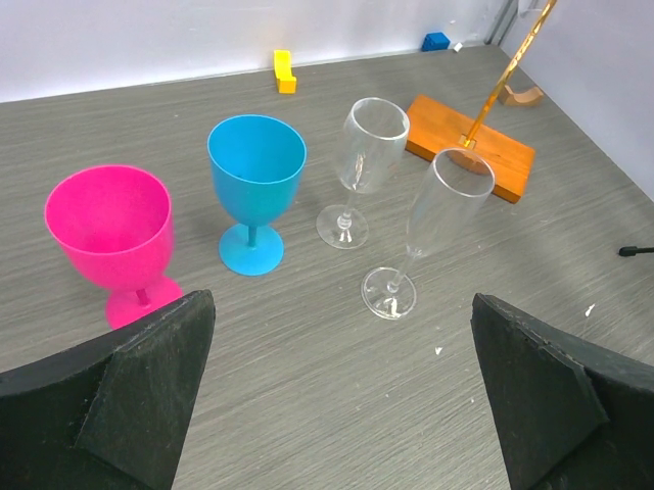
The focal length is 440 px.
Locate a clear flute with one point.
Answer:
(448, 199)

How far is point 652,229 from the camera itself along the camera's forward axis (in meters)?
0.674

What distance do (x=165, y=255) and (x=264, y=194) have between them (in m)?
0.094

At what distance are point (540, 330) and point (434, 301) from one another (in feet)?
1.425

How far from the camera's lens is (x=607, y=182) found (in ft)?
2.359

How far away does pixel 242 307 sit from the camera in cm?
47.9

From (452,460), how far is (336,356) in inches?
6.00

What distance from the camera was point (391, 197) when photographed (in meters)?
0.609

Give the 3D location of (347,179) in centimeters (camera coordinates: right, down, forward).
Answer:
(2.2, -6.9, 45.9)

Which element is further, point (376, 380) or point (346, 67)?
point (346, 67)

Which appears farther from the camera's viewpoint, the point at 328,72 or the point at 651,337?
the point at 328,72

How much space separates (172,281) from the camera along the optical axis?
0.481m

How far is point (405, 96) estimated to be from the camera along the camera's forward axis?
746 mm

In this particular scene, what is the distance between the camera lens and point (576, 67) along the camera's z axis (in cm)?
79.6

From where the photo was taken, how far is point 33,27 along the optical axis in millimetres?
544

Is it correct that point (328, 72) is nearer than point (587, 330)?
No

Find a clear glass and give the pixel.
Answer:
(368, 153)

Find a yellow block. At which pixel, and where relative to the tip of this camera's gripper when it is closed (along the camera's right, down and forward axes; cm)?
(283,71), offset (-7.2, -29.0, 54.5)

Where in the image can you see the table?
[325, 408]

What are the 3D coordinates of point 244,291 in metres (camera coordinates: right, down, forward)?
(-0.090, 0.051, 0.490)

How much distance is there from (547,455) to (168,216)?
298 millimetres
